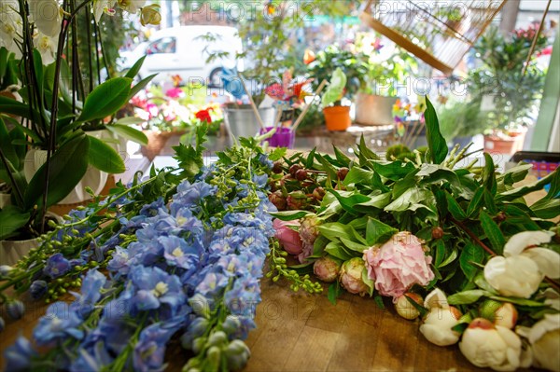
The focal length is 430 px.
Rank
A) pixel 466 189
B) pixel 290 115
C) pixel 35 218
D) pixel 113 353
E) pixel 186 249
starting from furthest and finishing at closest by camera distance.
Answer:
pixel 290 115, pixel 35 218, pixel 466 189, pixel 186 249, pixel 113 353

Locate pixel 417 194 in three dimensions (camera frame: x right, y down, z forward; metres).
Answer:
(0.20, 0.01, 0.62)

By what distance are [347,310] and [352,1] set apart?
2.73 meters

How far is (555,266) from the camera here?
0.47 meters

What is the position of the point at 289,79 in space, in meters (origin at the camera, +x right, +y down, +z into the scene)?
(0.04, -0.40, 1.62)

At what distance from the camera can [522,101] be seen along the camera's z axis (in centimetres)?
271

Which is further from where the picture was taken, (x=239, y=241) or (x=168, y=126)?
(x=168, y=126)

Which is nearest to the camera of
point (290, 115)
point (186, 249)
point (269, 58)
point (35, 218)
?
point (186, 249)

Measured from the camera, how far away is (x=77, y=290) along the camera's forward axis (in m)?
0.61

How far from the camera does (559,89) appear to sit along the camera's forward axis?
7.38ft

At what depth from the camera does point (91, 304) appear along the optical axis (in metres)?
0.46

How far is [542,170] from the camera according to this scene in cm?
152

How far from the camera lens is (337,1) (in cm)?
281

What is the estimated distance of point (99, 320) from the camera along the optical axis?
1.47 ft

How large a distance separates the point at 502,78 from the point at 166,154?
6.85 ft

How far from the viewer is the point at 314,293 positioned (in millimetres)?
633

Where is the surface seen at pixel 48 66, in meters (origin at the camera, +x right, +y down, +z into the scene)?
(-0.55, -0.28, 1.01)

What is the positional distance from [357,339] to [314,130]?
2173 millimetres

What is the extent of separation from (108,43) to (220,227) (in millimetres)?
1897

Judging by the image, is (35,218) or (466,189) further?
(35,218)

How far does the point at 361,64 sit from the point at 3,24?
6.89ft

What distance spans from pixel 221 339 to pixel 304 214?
29 cm

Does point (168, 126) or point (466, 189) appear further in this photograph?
point (168, 126)
